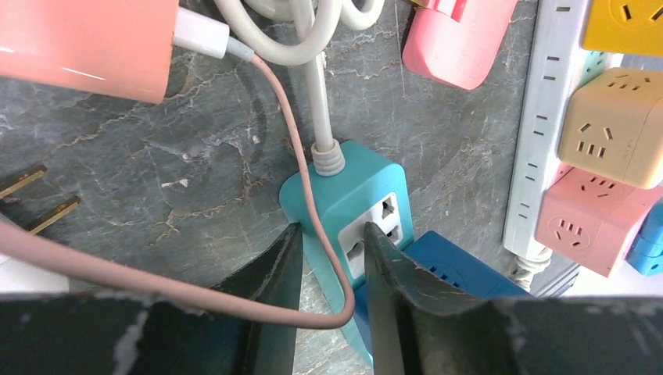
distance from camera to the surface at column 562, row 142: 24 cm
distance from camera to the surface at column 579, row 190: 26 cm
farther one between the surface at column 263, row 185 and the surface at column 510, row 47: The surface at column 510, row 47
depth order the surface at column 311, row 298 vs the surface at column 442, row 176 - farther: The surface at column 442, row 176
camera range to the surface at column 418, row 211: 23 cm
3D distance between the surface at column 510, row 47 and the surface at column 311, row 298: 20 cm
